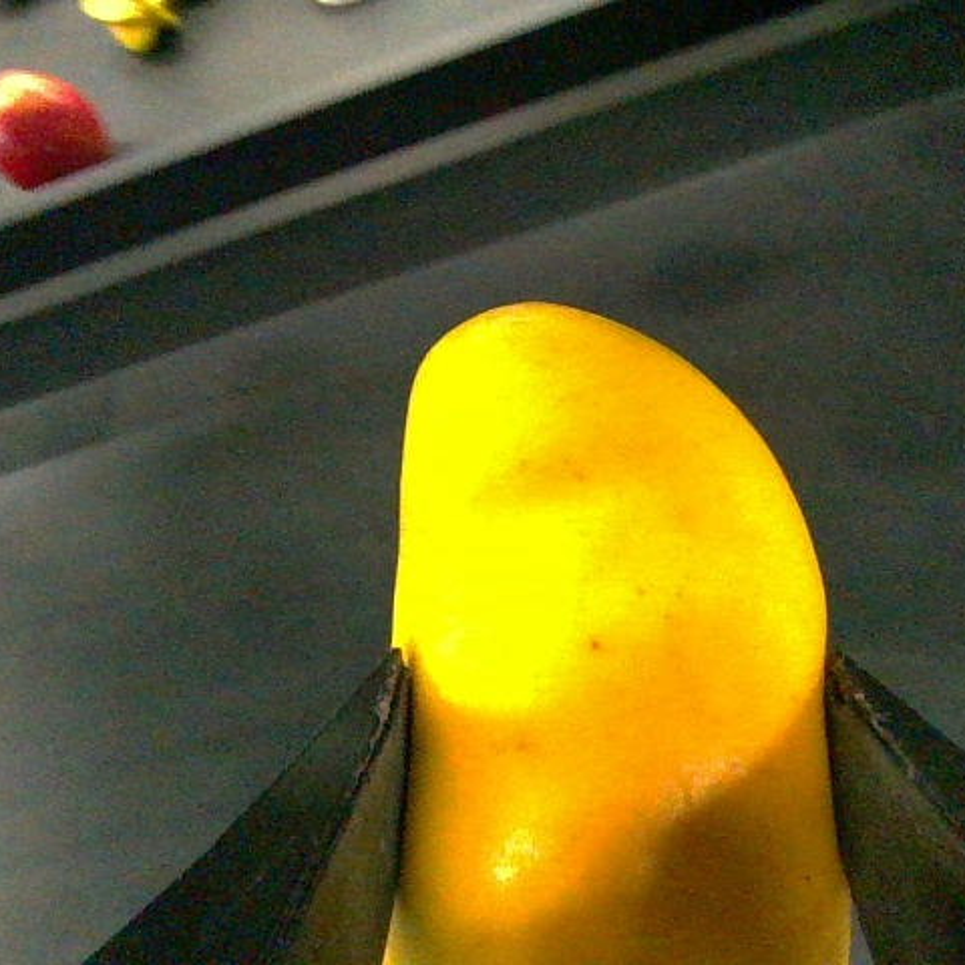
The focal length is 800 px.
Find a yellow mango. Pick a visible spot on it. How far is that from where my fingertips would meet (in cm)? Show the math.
Where the fingertips would meet: pixel (592, 672), depth ≈ 10.0 cm
Yellow mango: pixel (612, 604), depth ≈ 8.7 cm
Ahead = object depth - fingertip depth = 8.7 - 10.0 = -1.3 cm
Right of the fingertips ≈ 0.1 cm
Down from the fingertips ≈ -1.0 cm
Distance = √(ahead² + right² + down²) = √((-1.3)² + 0.1² + (-1.0)²) = 1.6 cm
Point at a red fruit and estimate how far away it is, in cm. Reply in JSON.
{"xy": [35, 125], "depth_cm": 64.5}
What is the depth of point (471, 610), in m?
0.090
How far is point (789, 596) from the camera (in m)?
0.092
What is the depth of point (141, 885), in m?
0.385
